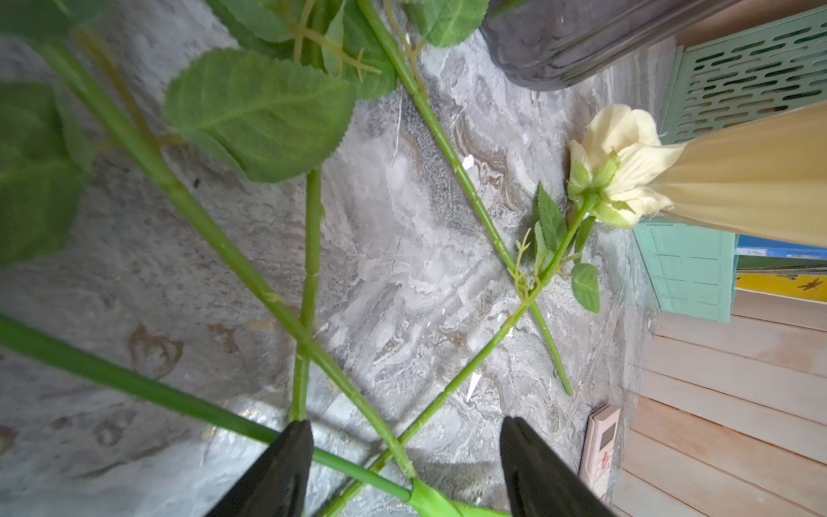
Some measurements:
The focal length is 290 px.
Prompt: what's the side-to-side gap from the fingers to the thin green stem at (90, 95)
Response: Left by 2.8 inches.

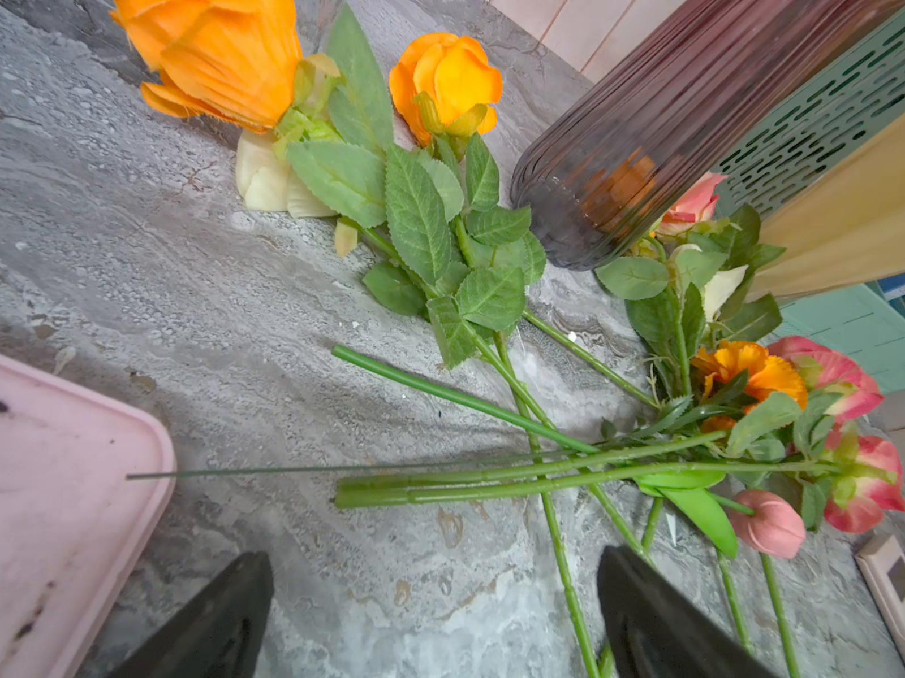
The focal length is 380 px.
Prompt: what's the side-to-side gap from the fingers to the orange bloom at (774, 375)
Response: Right by 9.0 inches.

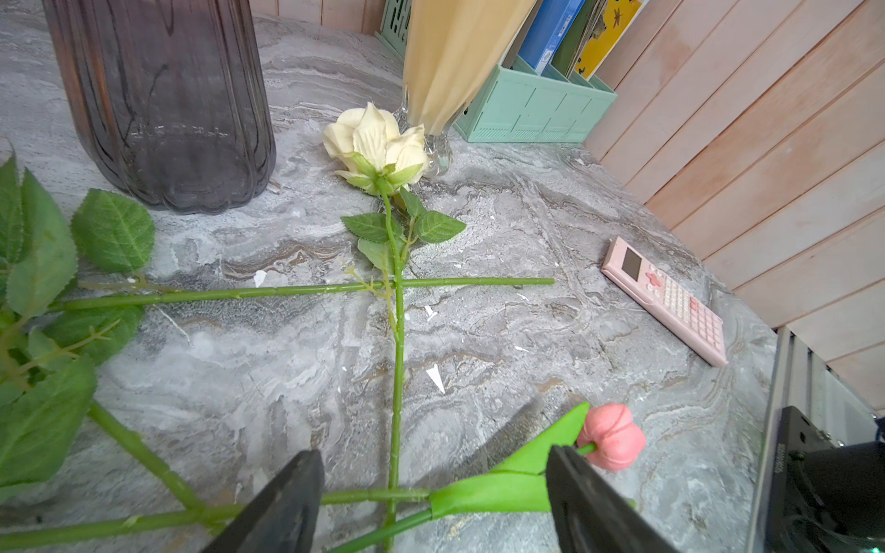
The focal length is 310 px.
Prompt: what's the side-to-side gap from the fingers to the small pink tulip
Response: Right by 4.5 inches.

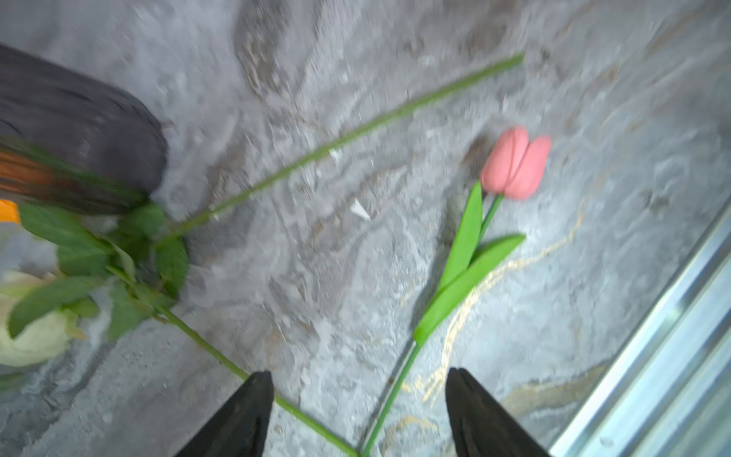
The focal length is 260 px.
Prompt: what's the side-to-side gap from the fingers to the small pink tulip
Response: Right by 4.0 inches.

